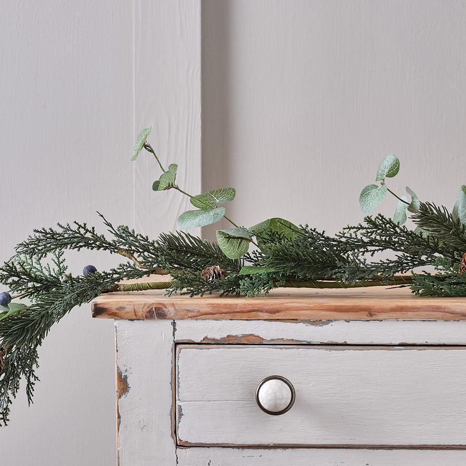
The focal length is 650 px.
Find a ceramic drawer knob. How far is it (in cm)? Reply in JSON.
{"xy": [275, 395], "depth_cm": 53.4}
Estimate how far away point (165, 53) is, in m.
0.87
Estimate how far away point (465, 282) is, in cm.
60.0
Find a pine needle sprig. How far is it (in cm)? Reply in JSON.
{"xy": [190, 253], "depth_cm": 64.0}
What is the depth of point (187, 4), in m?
0.87
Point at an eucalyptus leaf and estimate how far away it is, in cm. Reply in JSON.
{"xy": [276, 227], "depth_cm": 64.6}
